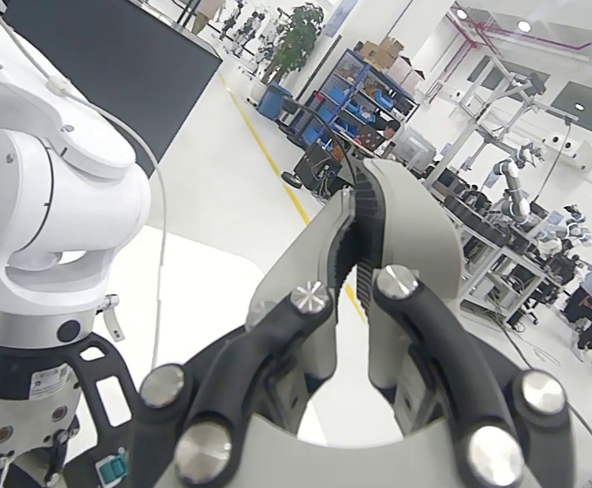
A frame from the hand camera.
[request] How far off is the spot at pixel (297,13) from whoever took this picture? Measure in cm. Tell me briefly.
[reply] The camera is separated from the spot at pixel (297,13) by 607.6 cm.
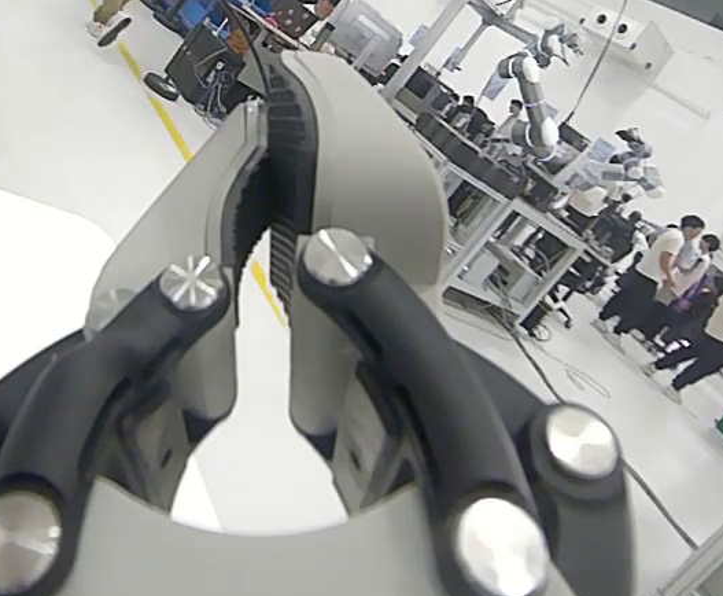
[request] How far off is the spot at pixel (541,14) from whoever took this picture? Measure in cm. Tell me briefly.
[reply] The camera is separated from the spot at pixel (541,14) by 640.7 cm.
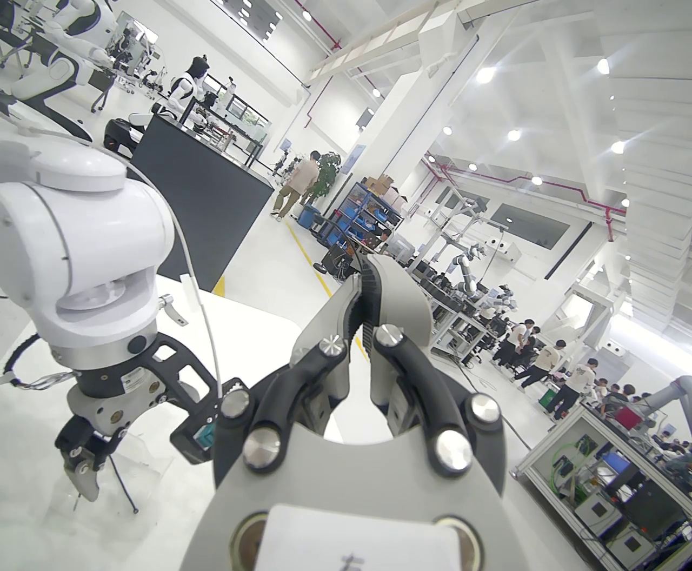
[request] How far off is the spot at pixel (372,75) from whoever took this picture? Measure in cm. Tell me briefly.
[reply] The camera is separated from the spot at pixel (372,75) by 652.6 cm.
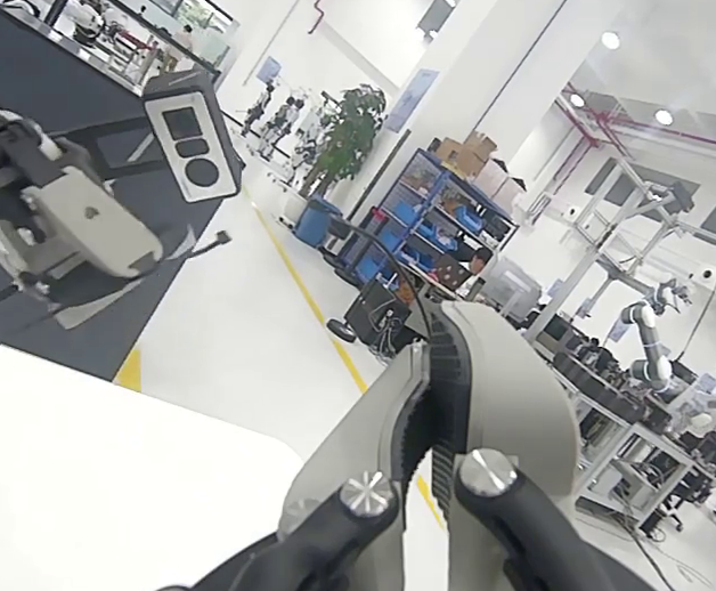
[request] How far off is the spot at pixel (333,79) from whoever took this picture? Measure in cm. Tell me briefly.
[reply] The camera is separated from the spot at pixel (333,79) by 751.1 cm.
